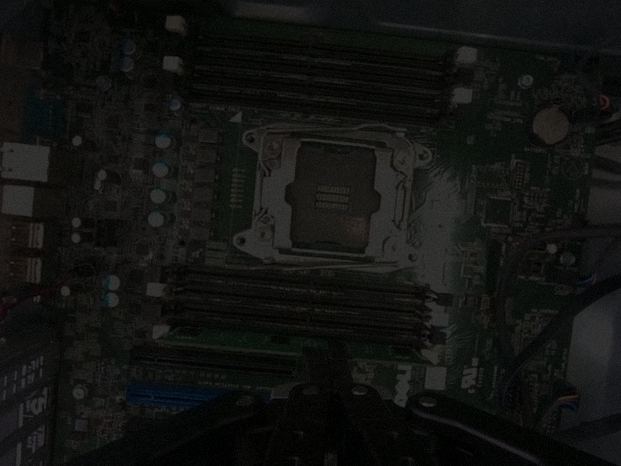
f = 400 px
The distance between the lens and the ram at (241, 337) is 20.3 cm.
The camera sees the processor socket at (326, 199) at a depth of 21.5 cm.
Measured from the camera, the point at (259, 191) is 21.3 cm away.
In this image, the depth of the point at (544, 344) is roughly 20.8 cm.
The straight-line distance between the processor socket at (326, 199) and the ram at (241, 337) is 8.5 cm.
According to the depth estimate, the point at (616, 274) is 22.2 cm from the camera.
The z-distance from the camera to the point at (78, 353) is 21.8 cm.
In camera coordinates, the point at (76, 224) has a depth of 20.4 cm.
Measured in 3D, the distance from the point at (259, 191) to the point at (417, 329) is 11.4 cm.
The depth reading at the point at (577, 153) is 22.0 cm.
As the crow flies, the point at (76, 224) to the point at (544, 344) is 25.5 cm.
